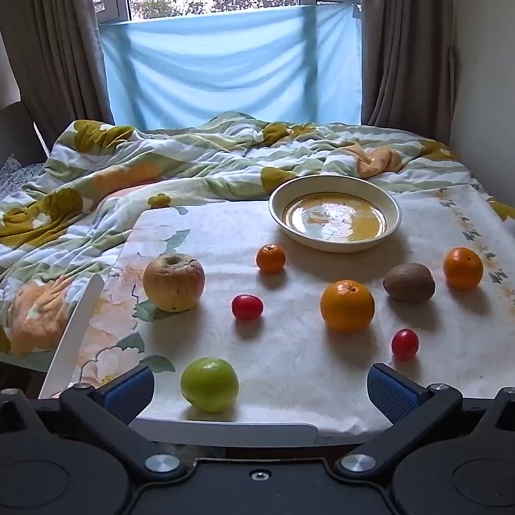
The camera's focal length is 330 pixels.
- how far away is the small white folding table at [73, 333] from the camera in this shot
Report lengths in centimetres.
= 33.5
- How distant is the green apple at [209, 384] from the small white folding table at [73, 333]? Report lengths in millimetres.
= 185
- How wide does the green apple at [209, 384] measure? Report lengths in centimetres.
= 5.1
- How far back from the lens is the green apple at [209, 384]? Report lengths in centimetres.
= 27.0
